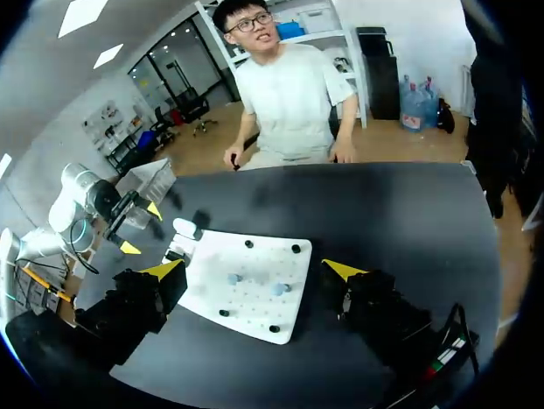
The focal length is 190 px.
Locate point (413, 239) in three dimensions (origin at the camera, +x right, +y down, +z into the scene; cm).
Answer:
(21.6, 5.5, 21.9)

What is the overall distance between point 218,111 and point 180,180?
3.60 meters

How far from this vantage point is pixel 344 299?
0.07 m

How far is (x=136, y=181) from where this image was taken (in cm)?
66.7

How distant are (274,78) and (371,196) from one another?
1.872 feet

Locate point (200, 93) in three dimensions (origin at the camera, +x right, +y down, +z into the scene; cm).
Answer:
(-162.1, -258.9, 351.5)

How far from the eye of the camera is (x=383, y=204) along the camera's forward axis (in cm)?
27.5

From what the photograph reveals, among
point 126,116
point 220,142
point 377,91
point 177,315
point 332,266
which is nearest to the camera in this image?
point 332,266

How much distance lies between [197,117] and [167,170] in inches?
115.67

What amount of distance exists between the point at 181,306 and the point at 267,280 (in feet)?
0.56

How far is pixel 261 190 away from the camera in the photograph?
0.39 metres

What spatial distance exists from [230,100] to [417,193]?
13.576 ft

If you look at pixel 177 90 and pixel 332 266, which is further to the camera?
pixel 177 90

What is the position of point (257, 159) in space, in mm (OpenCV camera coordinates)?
(-69, -216, 880)

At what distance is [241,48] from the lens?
1314mm

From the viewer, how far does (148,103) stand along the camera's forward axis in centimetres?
348.8

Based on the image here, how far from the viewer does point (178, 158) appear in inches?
101.83

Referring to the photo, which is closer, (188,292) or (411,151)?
(188,292)

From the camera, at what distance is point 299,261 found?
0.26m

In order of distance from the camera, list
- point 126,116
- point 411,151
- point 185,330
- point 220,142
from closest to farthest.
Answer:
1. point 185,330
2. point 411,151
3. point 220,142
4. point 126,116

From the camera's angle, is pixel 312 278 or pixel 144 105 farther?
pixel 144 105

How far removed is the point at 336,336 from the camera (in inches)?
7.10

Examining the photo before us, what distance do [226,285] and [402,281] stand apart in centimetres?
26.6
